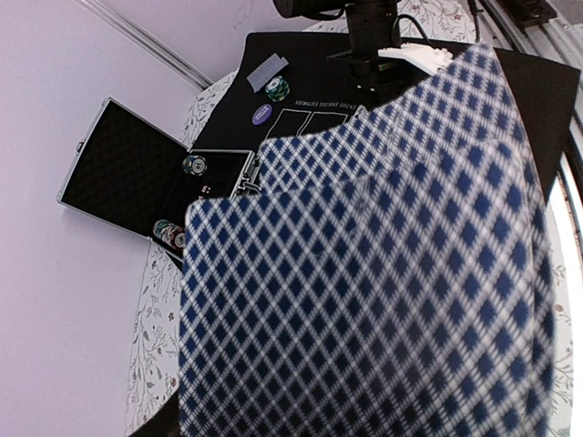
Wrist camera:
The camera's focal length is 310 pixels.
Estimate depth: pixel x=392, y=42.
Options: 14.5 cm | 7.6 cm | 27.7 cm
27.7 cm

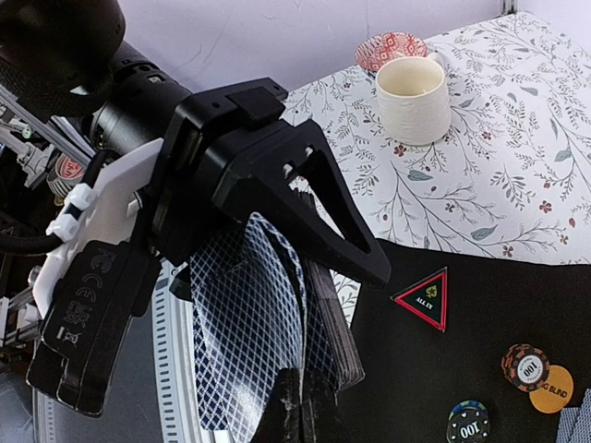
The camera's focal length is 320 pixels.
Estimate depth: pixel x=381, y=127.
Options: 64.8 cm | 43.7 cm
43.7 cm

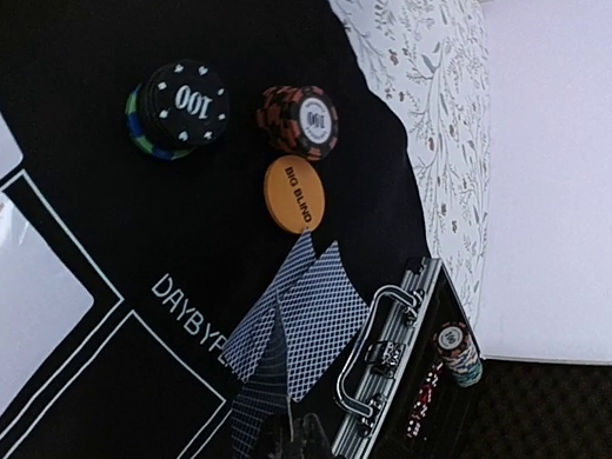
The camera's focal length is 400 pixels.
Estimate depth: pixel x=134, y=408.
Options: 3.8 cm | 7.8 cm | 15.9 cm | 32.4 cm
15.9 cm

